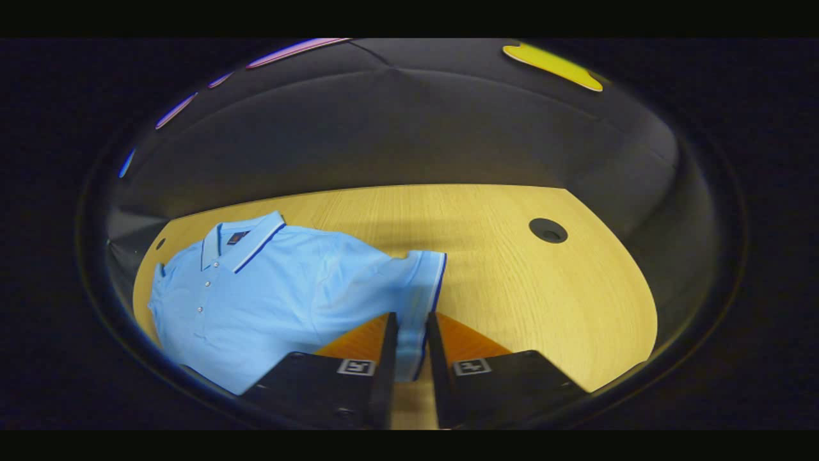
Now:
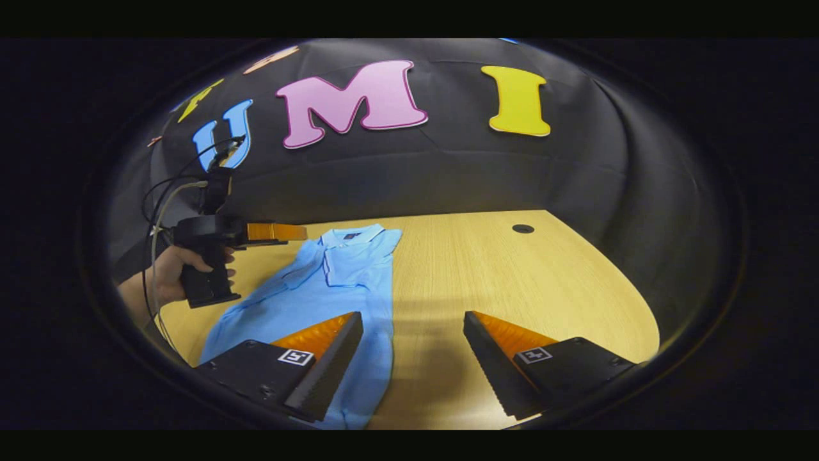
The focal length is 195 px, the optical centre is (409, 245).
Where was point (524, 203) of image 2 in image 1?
[547, 178]
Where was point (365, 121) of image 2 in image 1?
out of view
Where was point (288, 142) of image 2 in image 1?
out of view
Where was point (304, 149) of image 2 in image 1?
out of view
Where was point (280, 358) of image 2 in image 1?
on the gripper
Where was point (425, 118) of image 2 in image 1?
out of view
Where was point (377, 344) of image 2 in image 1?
out of view
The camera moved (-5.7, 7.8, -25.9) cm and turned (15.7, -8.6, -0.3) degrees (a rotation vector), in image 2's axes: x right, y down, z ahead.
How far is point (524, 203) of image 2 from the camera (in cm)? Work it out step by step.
Match in image 1: (547, 178)
Lens distortion: too large to triangulate
Estimated depth: about 51.8 cm
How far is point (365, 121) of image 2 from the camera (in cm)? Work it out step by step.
Match in image 1: out of view, so can't triangulate
Estimated depth: about 35.2 cm
